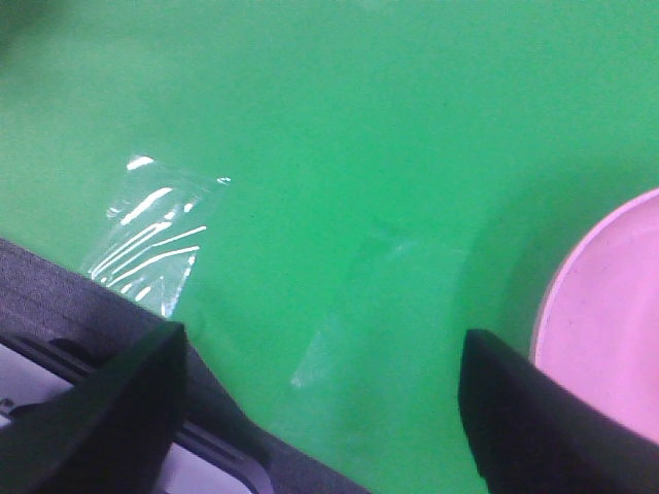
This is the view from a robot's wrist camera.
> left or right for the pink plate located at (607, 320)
Right.
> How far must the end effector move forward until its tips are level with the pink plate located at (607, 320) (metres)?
~0.137 m.
